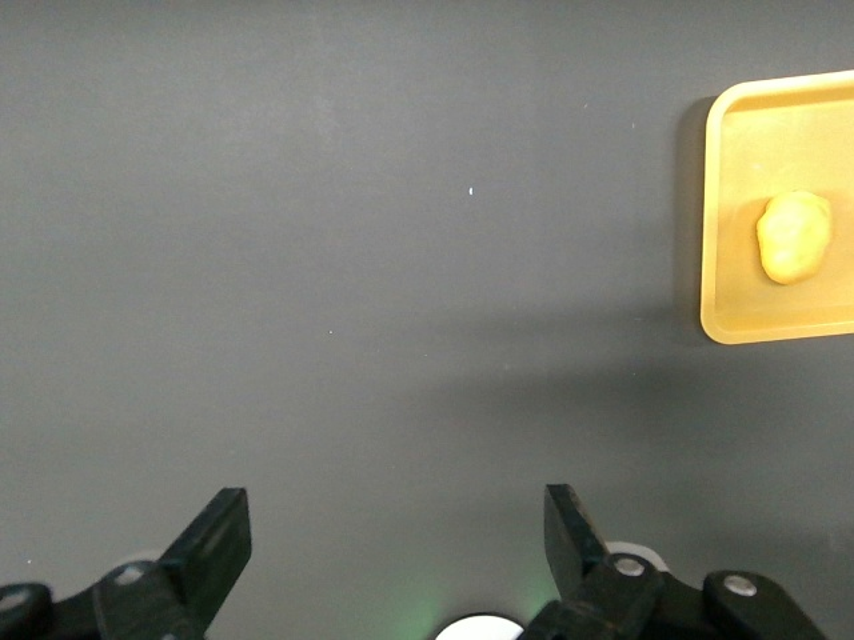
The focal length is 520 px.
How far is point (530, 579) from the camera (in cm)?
67.9
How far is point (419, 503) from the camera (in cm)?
65.0
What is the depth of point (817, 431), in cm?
61.9
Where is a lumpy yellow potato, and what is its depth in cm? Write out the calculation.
Location: (795, 226)
Opposite edges: (794, 191), (794, 282)
Span in pixels = 282 - 191 = 91 px
Actual span: about 9.1 cm
Distance from the camera = focal length * actual span / span in pixels = 520 * 9.1 / 91 = 52.0 cm
